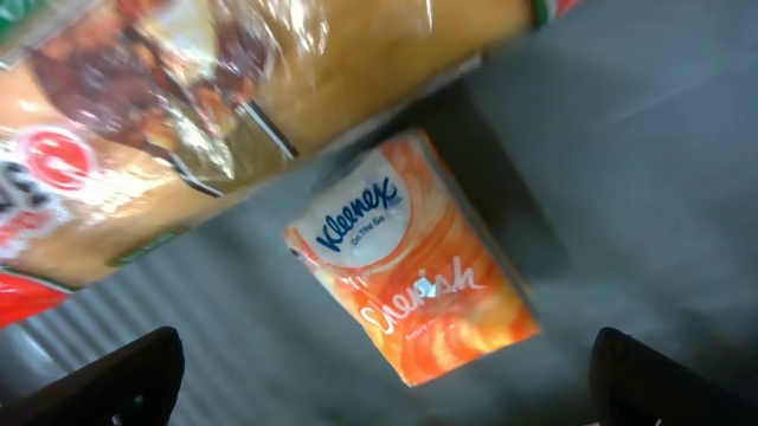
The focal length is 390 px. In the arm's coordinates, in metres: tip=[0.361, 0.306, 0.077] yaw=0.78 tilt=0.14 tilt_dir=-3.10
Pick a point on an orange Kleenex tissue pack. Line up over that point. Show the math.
Orange Kleenex tissue pack: at (409, 278)
Spot straight below the gripper: (387, 289)
Gap right in the picture ≈ 0.007 m
Gap up in the picture ≈ 0.004 m
Picture right, in the arm's axes = (cos(yaw), sin(yaw)) = (cos(0.78), sin(0.78)) = (0.711, 0.703)
Picture up, in the arm's axes = (-sin(yaw), cos(yaw)) = (-0.703, 0.711)
Move = gap right × picture right + gap up × picture up = 0.007 × (0.711, 0.703) + 0.004 × (-0.703, 0.711) = (0.002, 0.008) m
Target = tip + move = (0.361, 0.306) + (0.002, 0.008) = (0.363, 0.314) m
Distance to move = √(0.002² + 0.008²) = 0.008 m
Lined up before moving (within 0.02 m)? 0.008 < 0.02, so yes
